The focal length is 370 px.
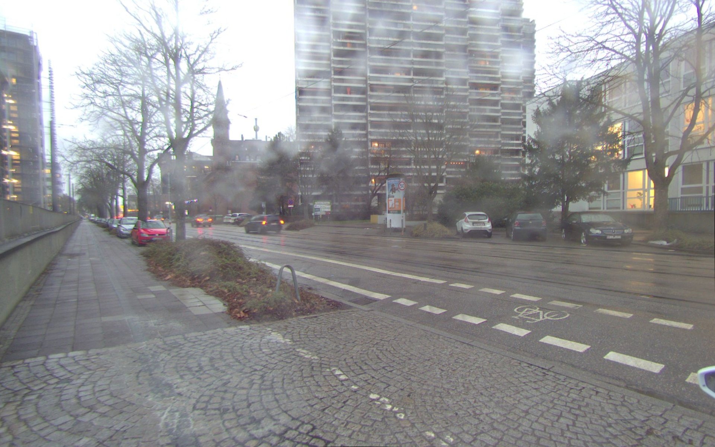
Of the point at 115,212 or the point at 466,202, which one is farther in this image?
the point at 115,212

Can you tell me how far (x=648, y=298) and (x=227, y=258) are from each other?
869 centimetres

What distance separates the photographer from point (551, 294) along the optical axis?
262 inches

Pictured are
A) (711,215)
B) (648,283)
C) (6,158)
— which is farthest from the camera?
(6,158)

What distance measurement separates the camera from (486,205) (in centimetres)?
2730

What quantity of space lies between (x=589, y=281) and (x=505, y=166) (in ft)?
239

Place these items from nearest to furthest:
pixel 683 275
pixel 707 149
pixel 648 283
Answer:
1. pixel 648 283
2. pixel 683 275
3. pixel 707 149

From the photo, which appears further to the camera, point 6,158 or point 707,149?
point 6,158

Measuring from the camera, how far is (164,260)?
10.2 metres

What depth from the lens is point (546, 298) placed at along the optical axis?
21.1 ft

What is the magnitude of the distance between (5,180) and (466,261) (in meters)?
73.0

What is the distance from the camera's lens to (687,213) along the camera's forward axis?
70.8 feet

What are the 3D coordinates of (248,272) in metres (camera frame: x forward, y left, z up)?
(8.71, 2.66, -1.06)

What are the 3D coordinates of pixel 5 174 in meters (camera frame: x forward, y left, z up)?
(55.59, 53.80, 7.46)

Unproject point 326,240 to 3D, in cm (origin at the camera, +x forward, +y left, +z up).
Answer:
(1904, 178, -68)

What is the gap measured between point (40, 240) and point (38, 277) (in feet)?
8.14

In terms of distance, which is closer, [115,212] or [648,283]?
[648,283]

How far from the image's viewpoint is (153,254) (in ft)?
40.4

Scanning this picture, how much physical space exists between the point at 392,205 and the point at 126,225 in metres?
19.7

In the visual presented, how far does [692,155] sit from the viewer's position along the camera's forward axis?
22.8 metres

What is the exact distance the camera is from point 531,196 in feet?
76.7

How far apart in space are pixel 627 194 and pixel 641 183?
4.14 ft

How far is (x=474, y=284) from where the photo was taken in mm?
7644
